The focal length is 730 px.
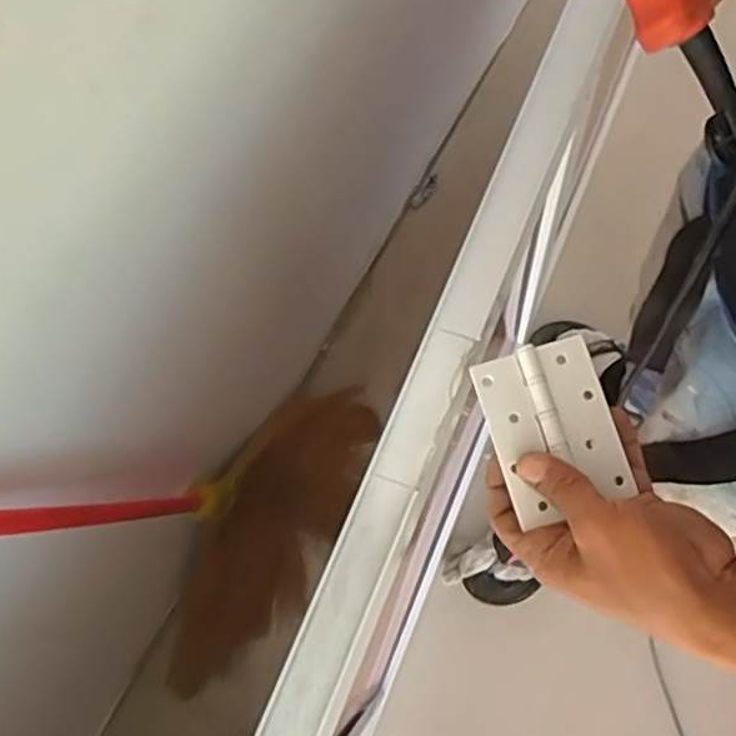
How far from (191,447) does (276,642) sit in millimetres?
439

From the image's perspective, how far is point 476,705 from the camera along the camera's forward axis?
1321 millimetres

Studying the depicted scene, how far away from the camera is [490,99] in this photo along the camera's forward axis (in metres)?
1.371

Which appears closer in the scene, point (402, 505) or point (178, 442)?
point (402, 505)

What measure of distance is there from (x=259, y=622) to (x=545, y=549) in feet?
3.020

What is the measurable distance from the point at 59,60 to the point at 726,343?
461 mm

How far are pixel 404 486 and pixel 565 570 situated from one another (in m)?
0.117

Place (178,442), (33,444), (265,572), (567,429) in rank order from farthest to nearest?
(265,572)
(178,442)
(33,444)
(567,429)

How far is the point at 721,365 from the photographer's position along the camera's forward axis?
462 millimetres

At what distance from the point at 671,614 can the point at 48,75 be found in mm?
475

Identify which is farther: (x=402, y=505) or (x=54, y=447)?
(x=54, y=447)

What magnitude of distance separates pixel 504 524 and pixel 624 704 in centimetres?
99.9

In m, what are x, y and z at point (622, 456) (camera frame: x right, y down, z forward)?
(0.152, 0.053, 0.429)

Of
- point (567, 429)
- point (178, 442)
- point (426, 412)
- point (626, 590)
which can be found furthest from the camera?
point (178, 442)

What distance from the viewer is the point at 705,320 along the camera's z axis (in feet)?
1.589

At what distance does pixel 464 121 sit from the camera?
4.530ft

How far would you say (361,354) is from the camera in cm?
133.1

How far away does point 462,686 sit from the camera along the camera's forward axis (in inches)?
52.26

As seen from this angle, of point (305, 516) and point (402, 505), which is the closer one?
point (402, 505)

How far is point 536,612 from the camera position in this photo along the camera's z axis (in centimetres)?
131.1

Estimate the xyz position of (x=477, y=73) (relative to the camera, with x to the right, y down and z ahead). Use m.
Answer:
(0.211, -0.565, 1.363)

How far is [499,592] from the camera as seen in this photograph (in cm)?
117.2

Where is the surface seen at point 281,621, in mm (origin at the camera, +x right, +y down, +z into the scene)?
(-143, 423, 1243)
